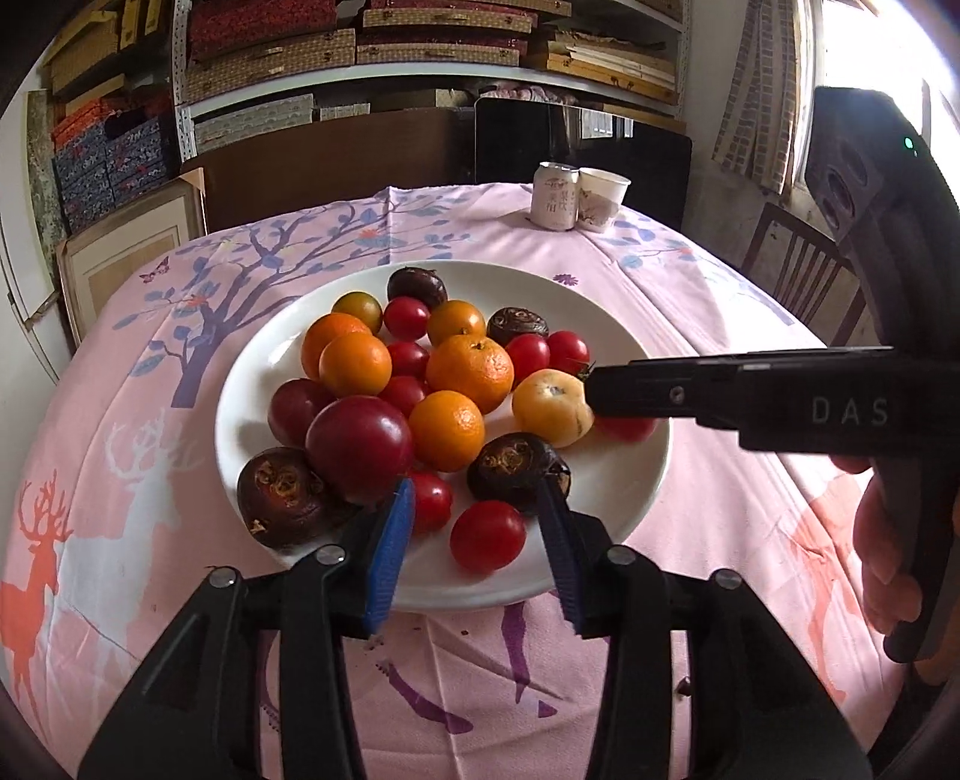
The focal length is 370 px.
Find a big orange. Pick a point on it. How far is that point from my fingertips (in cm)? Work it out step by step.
Where the fingertips would meet: pixel (474, 491), depth ≈ 13.1 cm
Big orange: pixel (474, 366), depth ≈ 18.4 cm
Forward = object depth − fingertip depth = 18.4 − 13.1 = 5.3 cm
Right of the fingertips ≈ 0.0 cm
Down from the fingertips ≈ -4.9 cm
Total distance = √(forward² + right² + down²) = √(5.3² + 0.0² + (-4.9)²) = 7.2 cm
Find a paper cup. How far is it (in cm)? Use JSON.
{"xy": [601, 188], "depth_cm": 41.8}
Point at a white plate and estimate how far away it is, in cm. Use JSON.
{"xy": [615, 477], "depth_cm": 17.3}
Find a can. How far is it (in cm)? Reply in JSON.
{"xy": [555, 182], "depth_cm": 41.2}
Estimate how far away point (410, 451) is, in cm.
13.6
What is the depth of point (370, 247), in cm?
39.5
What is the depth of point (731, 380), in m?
0.07
